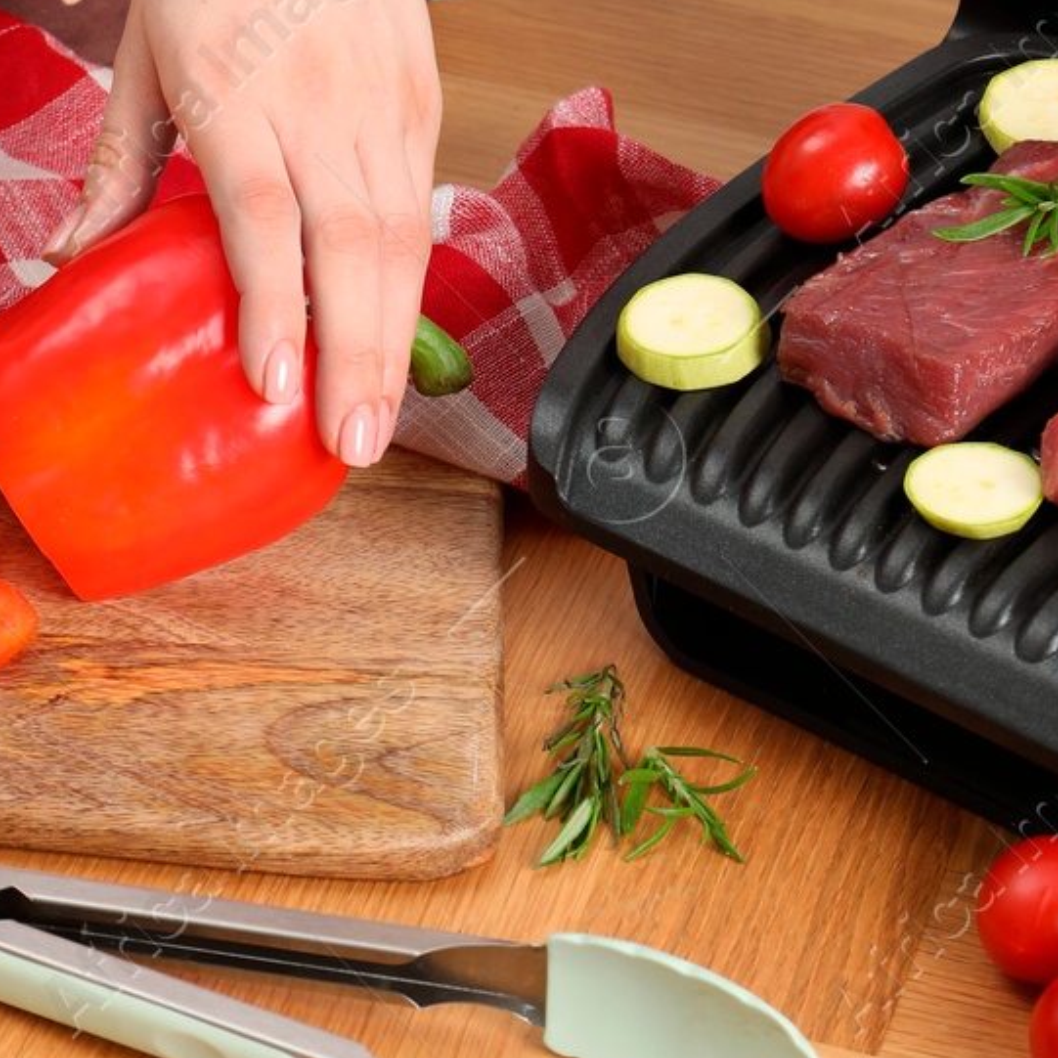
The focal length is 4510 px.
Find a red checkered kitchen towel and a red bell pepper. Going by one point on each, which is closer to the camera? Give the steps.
Red checkered kitchen towel: at (26, 155), depth ≈ 140.5 cm
Red bell pepper: at (135, 415), depth ≈ 119.9 cm
Comparison: 119.9 < 140.5
Answer: red bell pepper
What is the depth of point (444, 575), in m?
1.239
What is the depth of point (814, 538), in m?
1.172
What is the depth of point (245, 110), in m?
1.218
